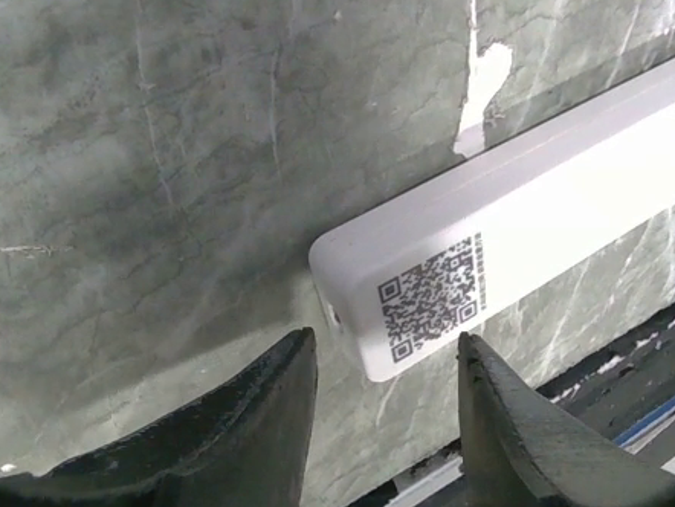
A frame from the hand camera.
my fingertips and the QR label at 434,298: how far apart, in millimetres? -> 16 mm.
